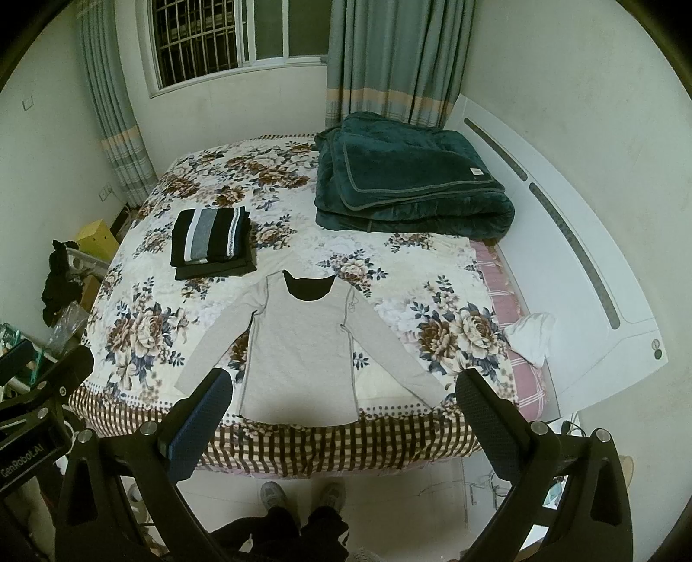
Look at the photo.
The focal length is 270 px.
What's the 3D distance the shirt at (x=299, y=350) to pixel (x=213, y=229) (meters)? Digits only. 0.476
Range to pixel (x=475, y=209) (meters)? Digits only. 0.907
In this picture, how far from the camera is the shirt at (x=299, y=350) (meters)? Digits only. 0.714
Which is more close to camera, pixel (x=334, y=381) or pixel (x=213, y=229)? pixel (x=334, y=381)
